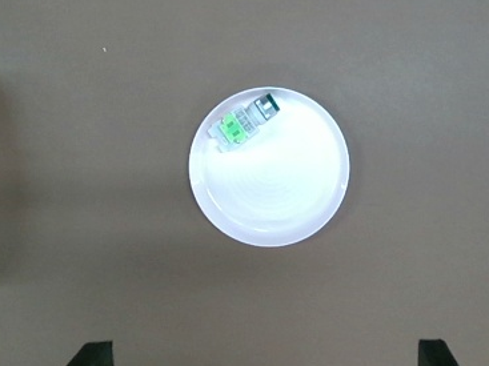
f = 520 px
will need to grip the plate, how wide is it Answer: approx. 7.2 inches
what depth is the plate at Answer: approx. 24.1 inches
